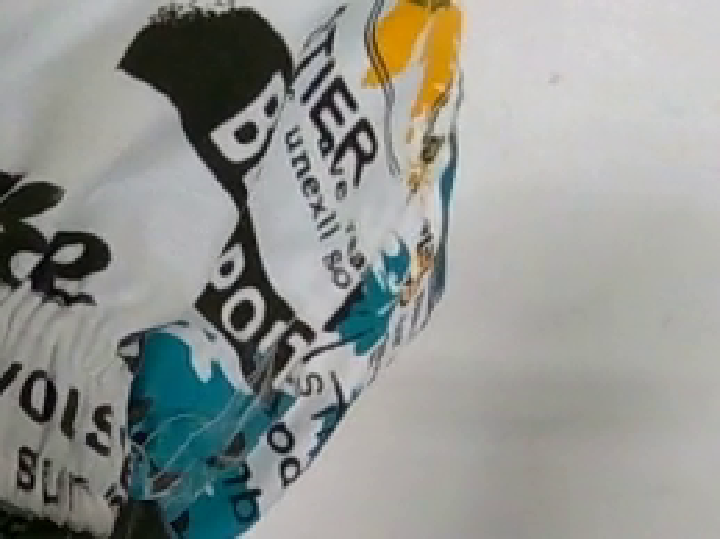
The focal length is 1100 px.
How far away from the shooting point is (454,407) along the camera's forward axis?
0.366 meters

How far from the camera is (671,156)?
1.170ft

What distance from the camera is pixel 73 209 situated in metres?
0.133

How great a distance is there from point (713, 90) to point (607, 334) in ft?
0.268

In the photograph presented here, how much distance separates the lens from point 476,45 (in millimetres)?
310

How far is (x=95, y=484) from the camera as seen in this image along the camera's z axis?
12.3 centimetres

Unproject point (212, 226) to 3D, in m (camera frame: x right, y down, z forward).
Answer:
(-0.020, -0.006, 0.146)

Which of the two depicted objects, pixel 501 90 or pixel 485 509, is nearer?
pixel 501 90

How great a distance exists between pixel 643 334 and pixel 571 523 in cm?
7.9

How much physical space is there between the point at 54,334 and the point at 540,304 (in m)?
0.252

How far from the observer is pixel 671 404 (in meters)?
0.409

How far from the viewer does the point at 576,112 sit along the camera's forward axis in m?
0.334

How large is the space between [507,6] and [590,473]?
0.179m

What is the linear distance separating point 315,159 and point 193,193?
0.085 feet

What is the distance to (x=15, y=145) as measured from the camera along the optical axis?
134 mm

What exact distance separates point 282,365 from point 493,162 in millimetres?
182

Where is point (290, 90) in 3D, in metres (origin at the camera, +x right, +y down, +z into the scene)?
(-0.010, -0.025, 0.158)

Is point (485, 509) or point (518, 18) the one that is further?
point (485, 509)

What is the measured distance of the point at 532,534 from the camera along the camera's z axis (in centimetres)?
41.1

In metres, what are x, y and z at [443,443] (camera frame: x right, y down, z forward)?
(0.027, 0.058, 0.372)
